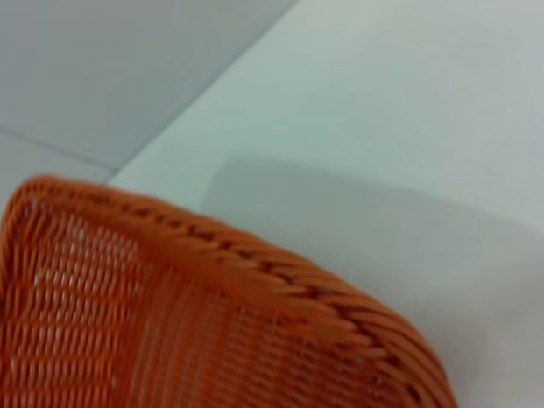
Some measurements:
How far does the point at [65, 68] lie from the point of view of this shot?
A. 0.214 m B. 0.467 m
B.

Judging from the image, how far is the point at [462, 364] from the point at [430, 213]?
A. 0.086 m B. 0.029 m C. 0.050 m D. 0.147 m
A.

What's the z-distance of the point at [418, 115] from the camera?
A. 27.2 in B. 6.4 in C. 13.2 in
C.

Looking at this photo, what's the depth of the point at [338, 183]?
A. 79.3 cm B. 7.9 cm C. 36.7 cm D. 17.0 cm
C.

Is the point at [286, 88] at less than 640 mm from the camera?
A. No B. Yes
B.

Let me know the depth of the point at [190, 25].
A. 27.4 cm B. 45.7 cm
B.

